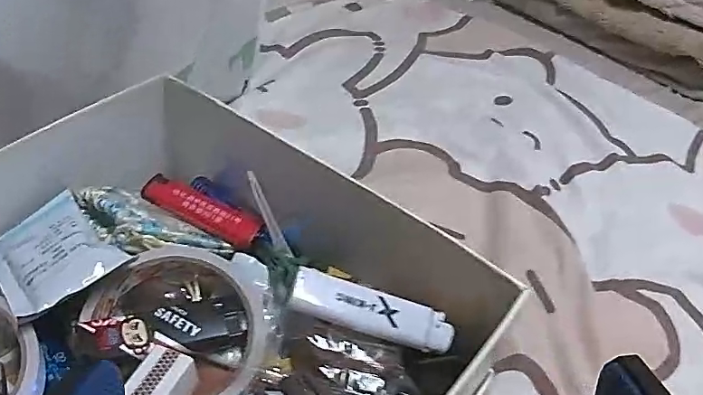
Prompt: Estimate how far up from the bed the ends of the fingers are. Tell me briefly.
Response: The tool tip's height over the bed is 17.6 cm.

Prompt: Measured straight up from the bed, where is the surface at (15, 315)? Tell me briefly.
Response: Relative to the bed, the height of the surface at (15, 315) is 9.9 cm.

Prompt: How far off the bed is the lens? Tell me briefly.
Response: The camera is 28.8 cm above the bed.

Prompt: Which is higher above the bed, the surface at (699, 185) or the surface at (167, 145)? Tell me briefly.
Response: The one that's higher is the surface at (167, 145).

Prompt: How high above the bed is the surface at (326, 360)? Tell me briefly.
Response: Measured up from the bed, the surface at (326, 360) is at 8.5 cm.

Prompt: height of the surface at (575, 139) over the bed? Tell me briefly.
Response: The surface at (575, 139) is 0.0 cm above the bed.

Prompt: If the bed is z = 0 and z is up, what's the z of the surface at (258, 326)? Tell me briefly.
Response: Relative to the bed, the height of the surface at (258, 326) is 7.8 cm.

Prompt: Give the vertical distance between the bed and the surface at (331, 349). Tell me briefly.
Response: Relative to the bed, the height of the surface at (331, 349) is 8.5 cm.

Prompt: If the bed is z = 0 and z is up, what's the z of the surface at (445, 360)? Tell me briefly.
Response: Relative to the bed, the height of the surface at (445, 360) is 6.4 cm.

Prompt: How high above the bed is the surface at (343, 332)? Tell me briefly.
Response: The surface at (343, 332) is 8.3 cm above the bed.

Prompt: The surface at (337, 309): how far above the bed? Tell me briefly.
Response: Relative to the bed, the height of the surface at (337, 309) is 8.9 cm.

